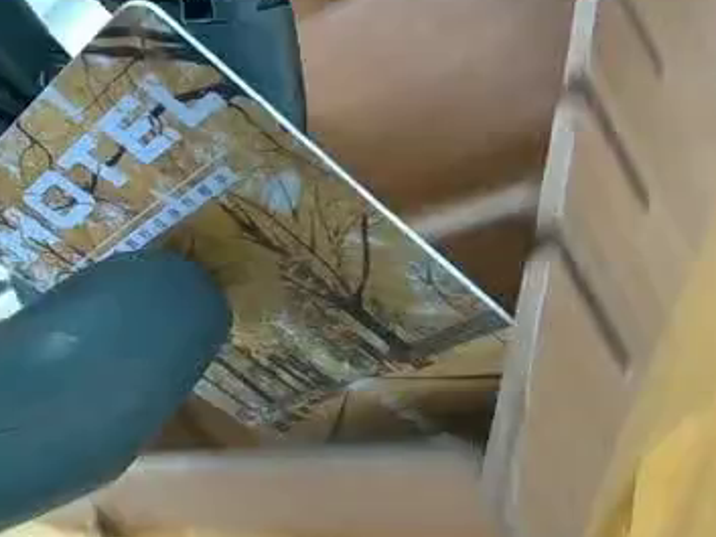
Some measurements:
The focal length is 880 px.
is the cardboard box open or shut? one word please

open

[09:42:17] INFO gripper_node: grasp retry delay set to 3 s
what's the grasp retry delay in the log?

3 s

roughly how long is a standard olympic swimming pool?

50 metres

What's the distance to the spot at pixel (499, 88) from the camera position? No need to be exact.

200 mm

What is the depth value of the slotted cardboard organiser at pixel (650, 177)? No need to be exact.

145 mm

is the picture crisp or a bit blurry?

a bit blurry

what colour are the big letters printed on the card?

white or pale lilac

